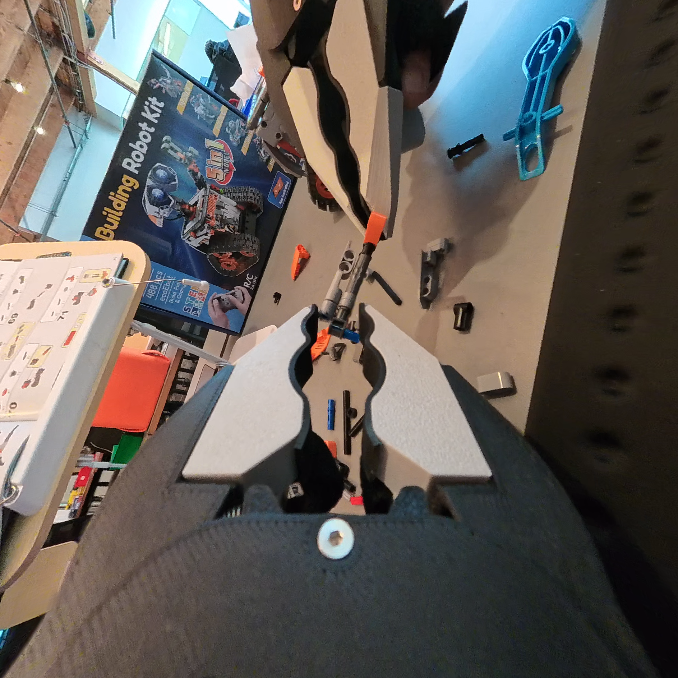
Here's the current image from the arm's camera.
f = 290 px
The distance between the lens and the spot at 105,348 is 280mm.
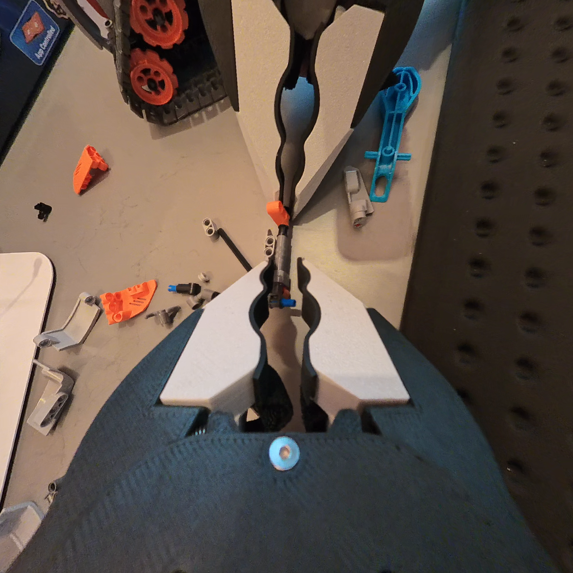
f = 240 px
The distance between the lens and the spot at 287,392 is 153mm.
